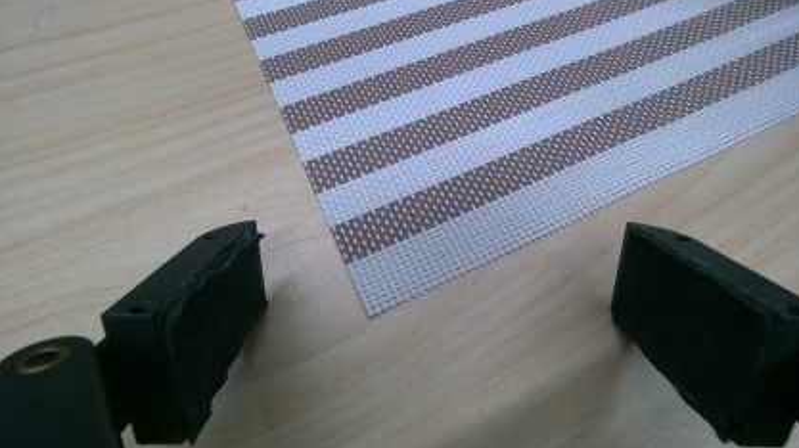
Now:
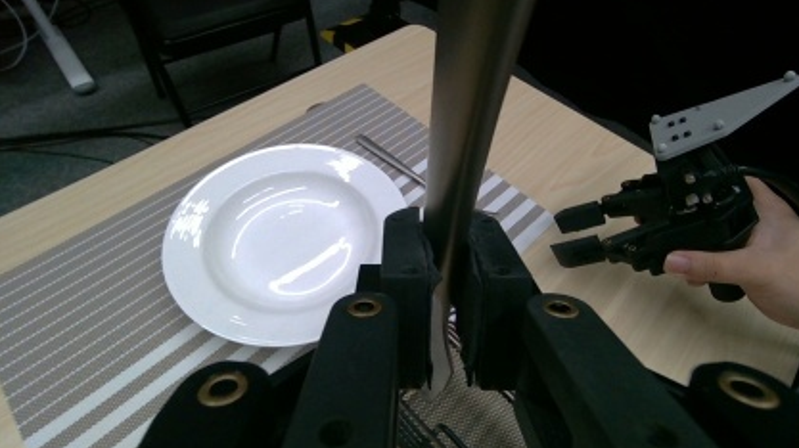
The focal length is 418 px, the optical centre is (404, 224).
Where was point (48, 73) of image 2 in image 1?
out of view
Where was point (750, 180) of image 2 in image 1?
out of view
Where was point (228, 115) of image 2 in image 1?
out of view
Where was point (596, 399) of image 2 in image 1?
on the gripper
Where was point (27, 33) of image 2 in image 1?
out of view
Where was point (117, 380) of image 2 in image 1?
out of view
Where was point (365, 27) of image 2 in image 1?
out of view
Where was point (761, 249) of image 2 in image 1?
out of view
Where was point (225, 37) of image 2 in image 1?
out of view
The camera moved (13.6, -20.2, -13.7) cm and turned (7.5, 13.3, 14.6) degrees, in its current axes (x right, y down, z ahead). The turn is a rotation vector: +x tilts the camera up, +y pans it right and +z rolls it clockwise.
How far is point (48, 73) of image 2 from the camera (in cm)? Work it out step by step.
In image 1: out of view, so can't triangulate
Estimated depth ≈ 147.4 cm
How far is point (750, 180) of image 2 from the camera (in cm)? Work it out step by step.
In image 1: out of view, so can't triangulate
Estimated depth ≈ 30.6 cm
